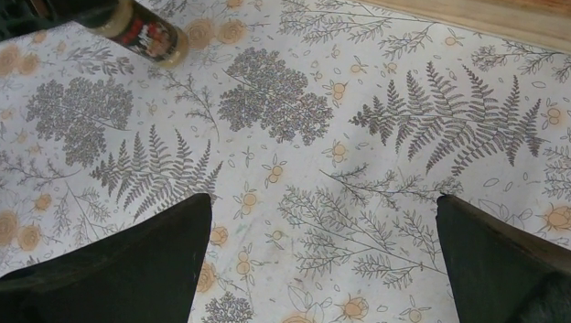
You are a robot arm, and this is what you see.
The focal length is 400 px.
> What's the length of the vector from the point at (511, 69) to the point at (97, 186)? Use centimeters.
Estimated: 42 centimeters.
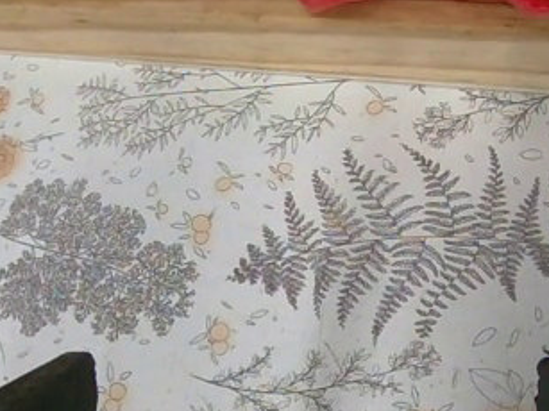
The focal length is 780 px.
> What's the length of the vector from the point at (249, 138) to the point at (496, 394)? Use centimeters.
Estimated: 18 centimeters.
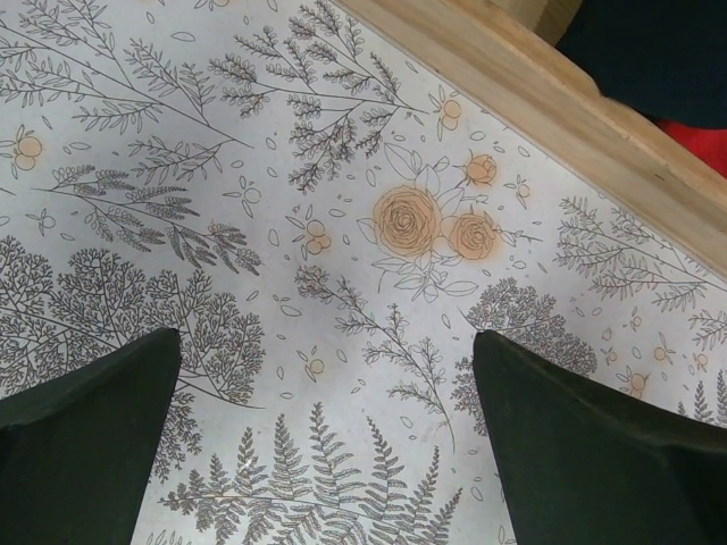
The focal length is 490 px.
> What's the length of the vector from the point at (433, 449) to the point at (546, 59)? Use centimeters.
Estimated: 21 centimeters.
